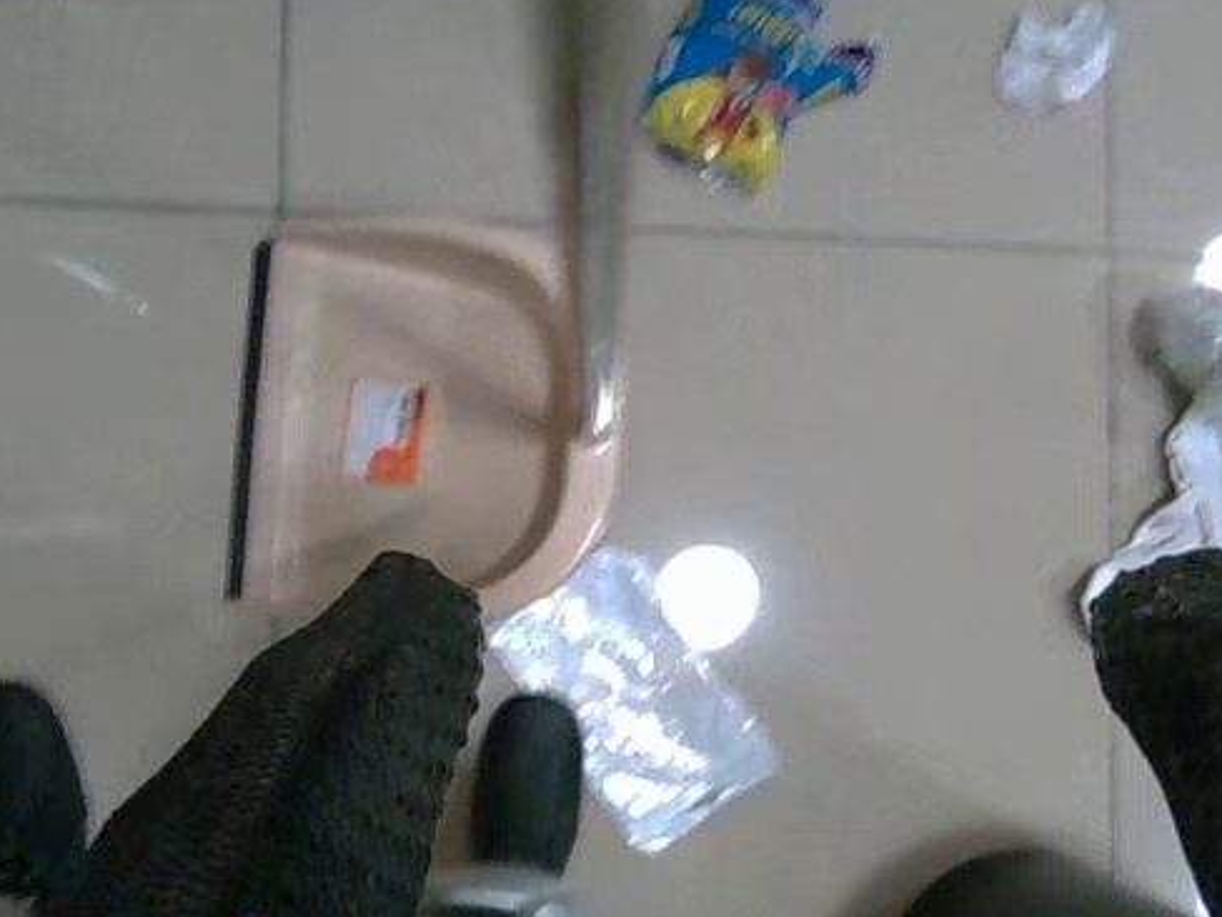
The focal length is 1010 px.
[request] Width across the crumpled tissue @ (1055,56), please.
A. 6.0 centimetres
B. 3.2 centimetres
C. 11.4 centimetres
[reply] A.
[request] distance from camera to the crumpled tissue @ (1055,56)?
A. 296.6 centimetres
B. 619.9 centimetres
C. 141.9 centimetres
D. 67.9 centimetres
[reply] D.
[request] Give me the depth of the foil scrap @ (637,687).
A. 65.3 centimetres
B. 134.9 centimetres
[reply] A.
